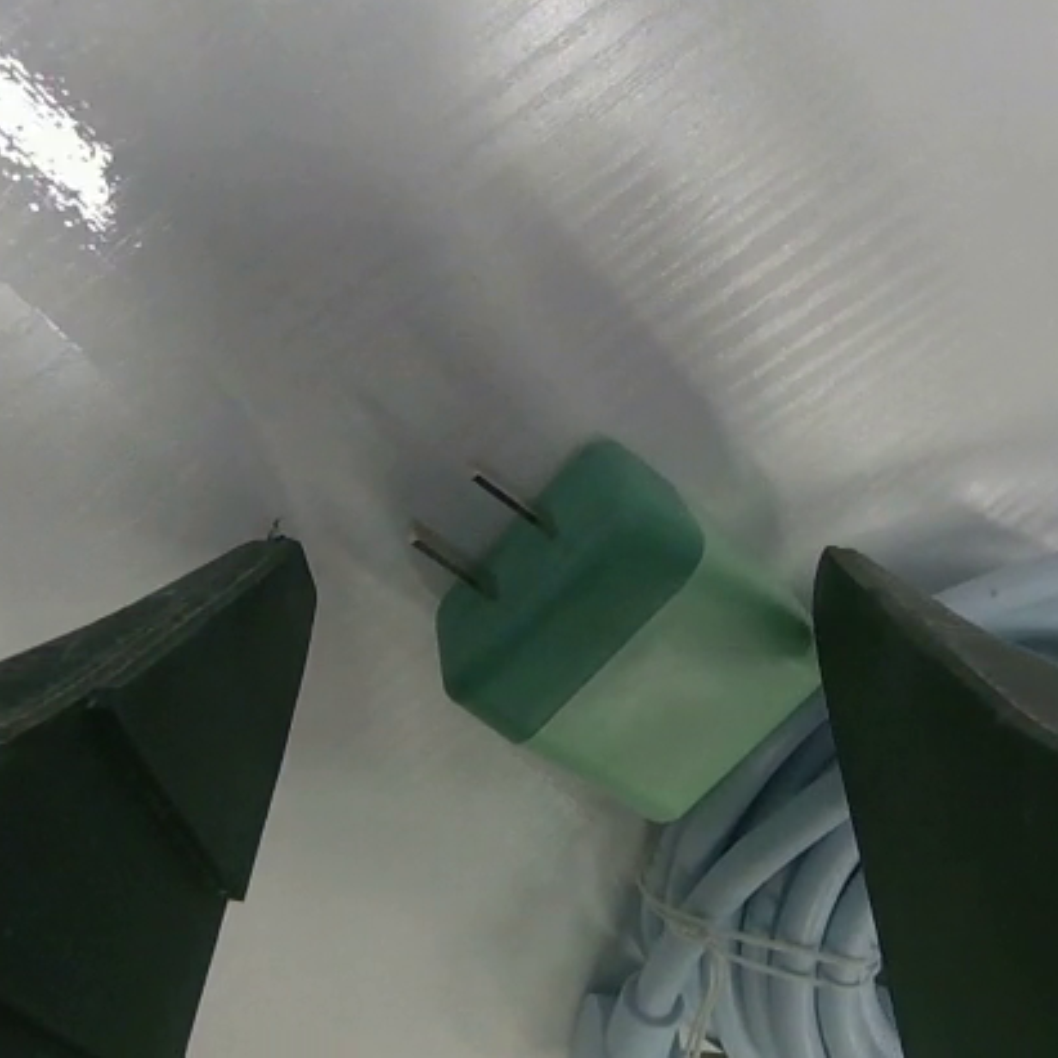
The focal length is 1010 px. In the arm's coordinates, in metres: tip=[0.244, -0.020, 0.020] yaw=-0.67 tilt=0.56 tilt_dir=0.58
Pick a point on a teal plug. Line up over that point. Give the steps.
Teal plug: at (611, 634)
Spot straight below the gripper: (559, 559)
Offset right in the image ≈ 0.005 m
Offset up in the image ≈ -0.005 m
Image right, in the arm's axes = (cos(yaw), sin(yaw)) = (cos(-0.67), sin(-0.67)) = (0.784, -0.621)
Image up, in the arm's axes = (-sin(yaw), cos(yaw)) = (0.621, 0.784)
Move = offset right * image right + offset up * image up = 0.005 * (0.784, -0.621) + (-0.005) * (0.621, 0.784) = (0.001, -0.007) m
Goal = tip + move = (0.244, -0.020) + (0.001, -0.007) = (0.245, -0.027) m
Length of the move = sqrt(0.001^2 + (-0.007)^2) = 0.007 m
Already lined up (within 0.02 m)? 0.007 < 0.02, so yes
